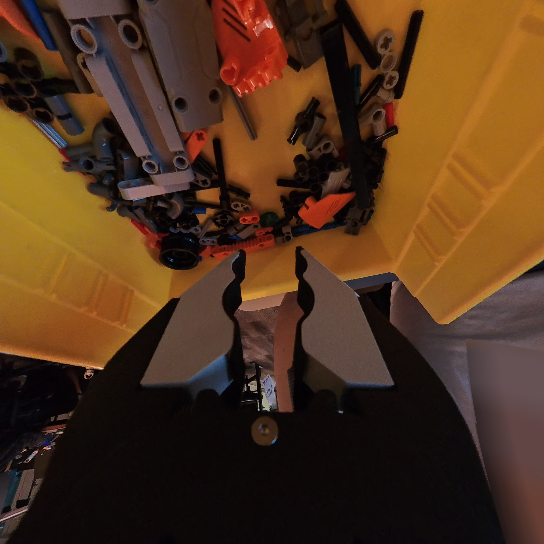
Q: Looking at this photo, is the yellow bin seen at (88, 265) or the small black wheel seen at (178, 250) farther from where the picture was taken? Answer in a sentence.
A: The more distant is the small black wheel.
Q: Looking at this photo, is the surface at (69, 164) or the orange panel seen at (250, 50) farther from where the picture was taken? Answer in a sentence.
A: The more distant is the surface at (69, 164).
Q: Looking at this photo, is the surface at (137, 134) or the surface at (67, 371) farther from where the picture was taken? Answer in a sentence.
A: The more distant is the surface at (67, 371).
